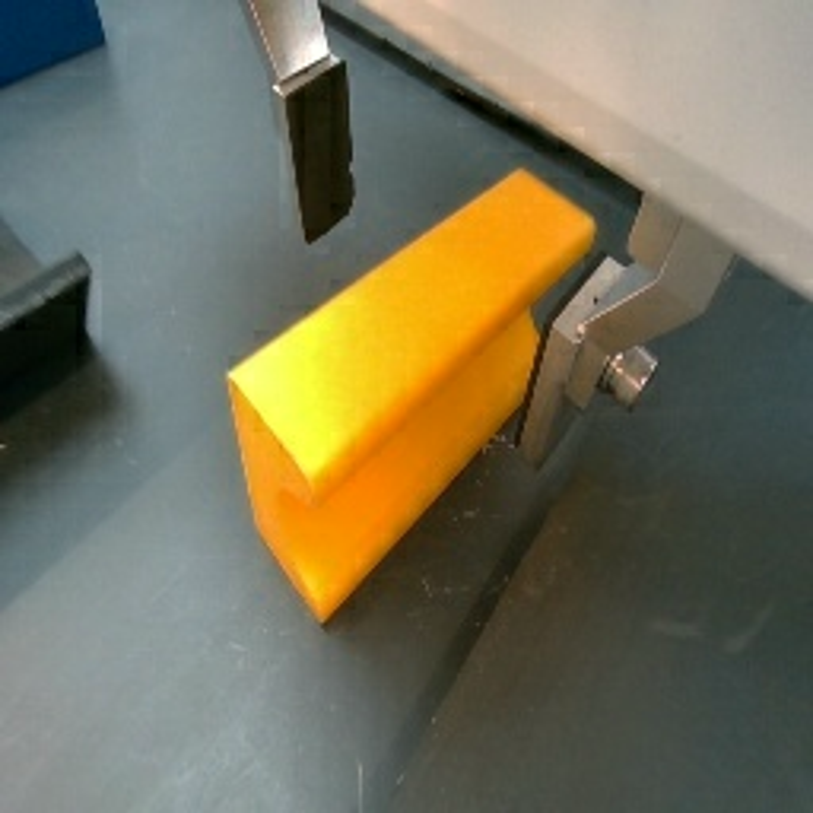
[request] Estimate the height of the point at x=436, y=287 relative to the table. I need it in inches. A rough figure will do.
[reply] ~2in
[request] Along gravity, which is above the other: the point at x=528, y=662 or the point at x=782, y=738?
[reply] The point at x=782, y=738
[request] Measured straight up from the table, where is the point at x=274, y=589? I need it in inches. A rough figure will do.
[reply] ~0in
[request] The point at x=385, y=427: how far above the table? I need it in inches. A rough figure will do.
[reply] ~2in
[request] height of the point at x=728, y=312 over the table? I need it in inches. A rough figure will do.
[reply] ~1in
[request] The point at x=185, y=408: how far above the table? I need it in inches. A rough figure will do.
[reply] ~0in
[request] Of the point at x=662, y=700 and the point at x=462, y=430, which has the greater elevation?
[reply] The point at x=662, y=700
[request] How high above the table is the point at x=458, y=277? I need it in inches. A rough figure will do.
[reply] ~2in
